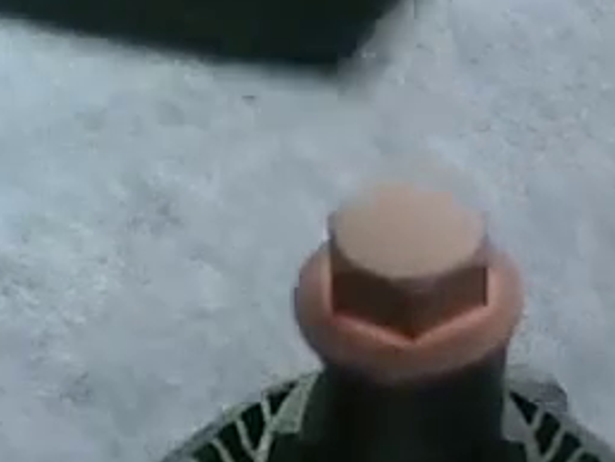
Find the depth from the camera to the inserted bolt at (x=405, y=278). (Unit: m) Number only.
0.097

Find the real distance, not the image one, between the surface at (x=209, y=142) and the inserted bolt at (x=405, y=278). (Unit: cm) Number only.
24.8

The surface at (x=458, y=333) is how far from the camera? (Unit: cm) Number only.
10.1

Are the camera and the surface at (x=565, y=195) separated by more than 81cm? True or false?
False

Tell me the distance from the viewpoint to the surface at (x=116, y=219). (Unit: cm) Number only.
31.4

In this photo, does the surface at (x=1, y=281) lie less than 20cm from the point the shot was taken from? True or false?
False

